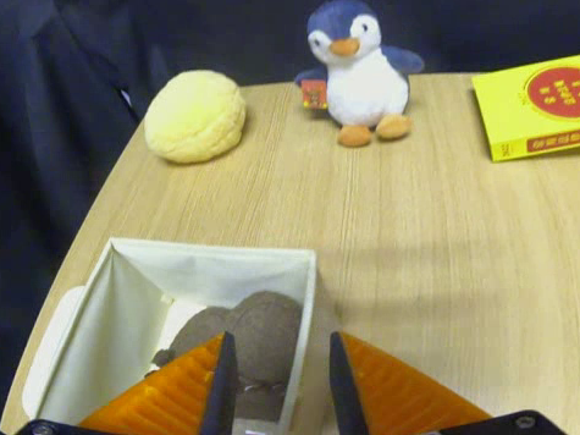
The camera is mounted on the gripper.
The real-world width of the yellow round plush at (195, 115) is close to 16.0 centimeters.
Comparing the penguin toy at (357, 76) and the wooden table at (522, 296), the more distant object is the penguin toy.
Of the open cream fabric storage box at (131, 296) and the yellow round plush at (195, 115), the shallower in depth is the open cream fabric storage box.
